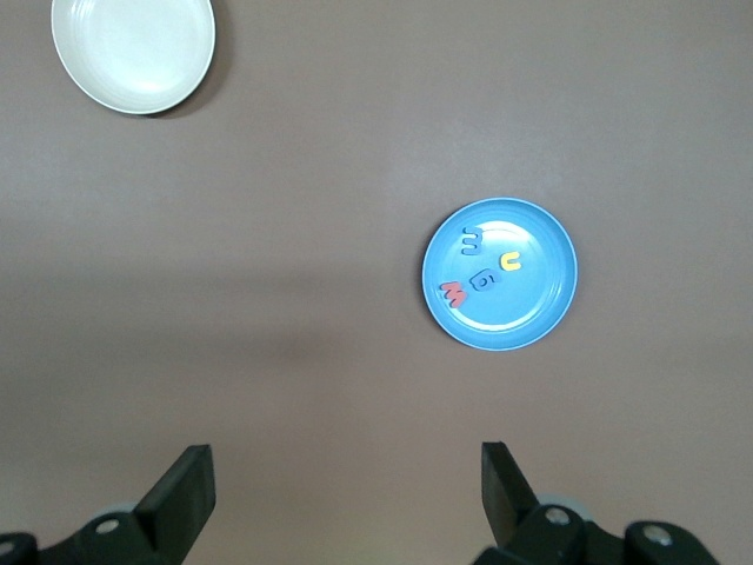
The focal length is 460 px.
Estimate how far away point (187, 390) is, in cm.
63.9
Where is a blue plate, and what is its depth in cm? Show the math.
Pixel: (500, 264)
Endpoints: (422, 274), (577, 274)
Span in pixels = 577 - 422 = 155 px
Actual span: about 19.8 cm
Depth = focal length * actual span / span in pixels = 460 * 19.8 / 155 = 58.8 cm
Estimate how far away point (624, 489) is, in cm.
64.6
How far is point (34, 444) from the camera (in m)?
0.657
